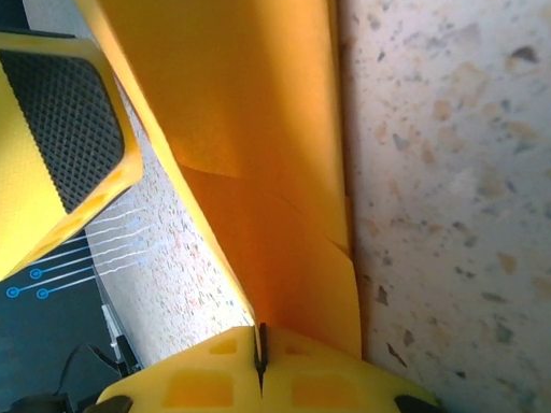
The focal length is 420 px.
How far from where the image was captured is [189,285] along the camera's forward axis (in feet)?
0.563

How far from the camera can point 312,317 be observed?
0.081m

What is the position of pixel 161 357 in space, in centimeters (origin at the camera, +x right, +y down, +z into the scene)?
(-8.1, 10.7, 29.7)

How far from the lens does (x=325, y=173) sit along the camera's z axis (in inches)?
2.61

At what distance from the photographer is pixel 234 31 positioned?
64 mm

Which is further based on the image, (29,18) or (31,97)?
(29,18)

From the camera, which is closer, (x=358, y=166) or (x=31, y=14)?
(x=358, y=166)

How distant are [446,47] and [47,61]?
5.6 centimetres

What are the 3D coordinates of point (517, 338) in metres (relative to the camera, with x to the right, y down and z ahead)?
(0.028, 0.015, 0.050)

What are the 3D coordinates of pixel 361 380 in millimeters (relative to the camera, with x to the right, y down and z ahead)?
(14, 28, 69)

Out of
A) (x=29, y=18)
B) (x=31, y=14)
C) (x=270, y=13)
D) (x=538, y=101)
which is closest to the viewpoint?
(x=538, y=101)

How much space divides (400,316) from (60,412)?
0.455 metres

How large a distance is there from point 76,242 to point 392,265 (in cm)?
70.7

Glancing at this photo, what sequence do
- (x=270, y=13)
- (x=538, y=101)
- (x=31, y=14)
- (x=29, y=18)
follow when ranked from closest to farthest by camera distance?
(x=538, y=101) < (x=270, y=13) < (x=31, y=14) < (x=29, y=18)

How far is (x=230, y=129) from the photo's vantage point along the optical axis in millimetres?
72

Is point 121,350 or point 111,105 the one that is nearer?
point 111,105

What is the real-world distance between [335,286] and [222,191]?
0.086ft

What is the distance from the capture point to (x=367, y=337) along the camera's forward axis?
0.075 meters

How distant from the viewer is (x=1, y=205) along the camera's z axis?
82mm

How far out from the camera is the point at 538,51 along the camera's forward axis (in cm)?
3.9

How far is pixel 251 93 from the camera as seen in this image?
68 mm

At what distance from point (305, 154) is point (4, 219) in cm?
6.3
